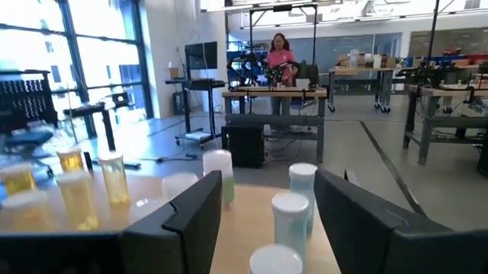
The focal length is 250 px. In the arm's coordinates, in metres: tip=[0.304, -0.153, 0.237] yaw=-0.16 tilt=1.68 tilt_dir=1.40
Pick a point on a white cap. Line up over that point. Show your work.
White cap: at (275, 259)
Spot straight below the gripper: (275, 264)
Offset right in the picture ≈ 0.000 m
Offset up in the picture ≈ 0.004 m
Picture right, in the arm's axes = (cos(yaw), sin(yaw)) = (cos(-0.16), sin(-0.16)) = (0.987, -0.159)
Picture up, in the arm's axes = (-sin(yaw), cos(yaw)) = (0.159, 0.987)
Move = offset right * picture right + offset up * picture up = 0.000 * (0.987, -0.159) + 0.004 * (0.159, 0.987) = (0.001, 0.004) m
New position = tip + move = (0.304, -0.153) + (0.001, 0.004) = (0.305, -0.149) m
Length of the move = sqrt(0.001^2 + 0.004^2) = 0.004 m
Lined up before moving (within 0.02 m)? 0.004 < 0.02, so yes
